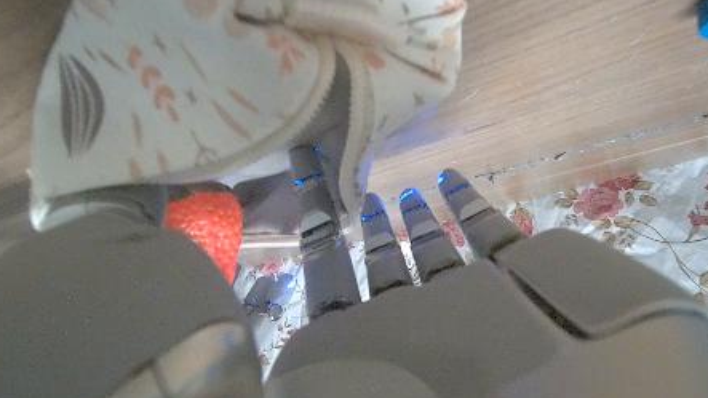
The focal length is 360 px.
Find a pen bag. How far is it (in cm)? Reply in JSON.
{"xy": [243, 37], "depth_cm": 7.3}
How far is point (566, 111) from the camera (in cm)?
21.2
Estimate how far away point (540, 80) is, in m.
0.168
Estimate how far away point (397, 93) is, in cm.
9.6
